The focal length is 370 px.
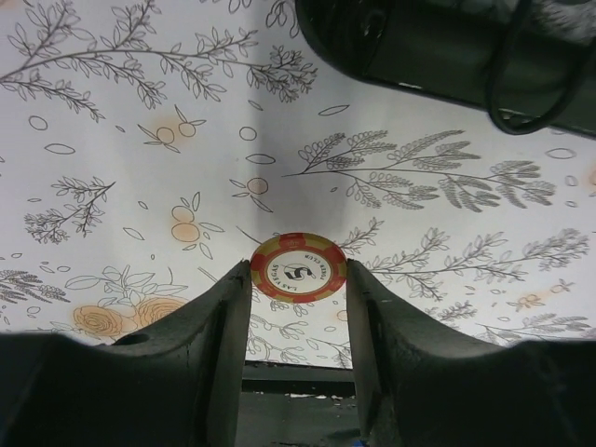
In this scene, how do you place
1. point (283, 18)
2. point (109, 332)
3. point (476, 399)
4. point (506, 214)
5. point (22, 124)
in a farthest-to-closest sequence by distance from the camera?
1. point (109, 332)
2. point (506, 214)
3. point (22, 124)
4. point (283, 18)
5. point (476, 399)

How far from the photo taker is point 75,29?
0.118 metres

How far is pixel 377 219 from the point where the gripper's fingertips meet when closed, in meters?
0.042

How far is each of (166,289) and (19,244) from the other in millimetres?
71

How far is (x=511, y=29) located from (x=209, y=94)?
0.095 m

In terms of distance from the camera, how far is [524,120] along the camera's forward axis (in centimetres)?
10.9

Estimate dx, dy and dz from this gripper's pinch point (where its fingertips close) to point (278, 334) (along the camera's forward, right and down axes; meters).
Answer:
(0.058, -0.012, 0.043)

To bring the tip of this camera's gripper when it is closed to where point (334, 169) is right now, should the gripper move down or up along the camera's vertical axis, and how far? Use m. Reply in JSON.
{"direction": "up", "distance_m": 0.042}

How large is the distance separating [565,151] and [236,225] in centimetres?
13.7

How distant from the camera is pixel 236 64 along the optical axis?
12.4cm

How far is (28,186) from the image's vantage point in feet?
0.502

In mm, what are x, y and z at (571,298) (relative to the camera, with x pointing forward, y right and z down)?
(187, 139, 38)

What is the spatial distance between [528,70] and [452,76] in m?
0.020

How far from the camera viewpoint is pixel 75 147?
5.59 inches

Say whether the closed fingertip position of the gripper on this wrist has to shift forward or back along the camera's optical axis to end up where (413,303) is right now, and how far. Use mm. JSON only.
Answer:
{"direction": "forward", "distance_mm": 41}

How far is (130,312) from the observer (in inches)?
7.81

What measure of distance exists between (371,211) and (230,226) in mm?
62

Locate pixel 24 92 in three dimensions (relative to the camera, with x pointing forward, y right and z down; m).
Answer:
(0.130, -0.100, -0.047)

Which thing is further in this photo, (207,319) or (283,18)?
(283,18)

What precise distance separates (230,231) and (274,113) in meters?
0.059

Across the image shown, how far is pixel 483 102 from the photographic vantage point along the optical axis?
0.362ft

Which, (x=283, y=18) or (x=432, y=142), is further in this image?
(x=432, y=142)

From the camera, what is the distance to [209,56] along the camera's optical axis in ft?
0.400

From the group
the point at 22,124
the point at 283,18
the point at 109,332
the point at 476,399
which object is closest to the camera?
the point at 476,399

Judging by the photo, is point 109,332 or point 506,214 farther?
point 109,332

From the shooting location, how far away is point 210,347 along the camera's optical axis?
77mm

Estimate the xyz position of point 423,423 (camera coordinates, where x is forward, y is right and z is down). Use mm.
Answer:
(61, 20, 34)
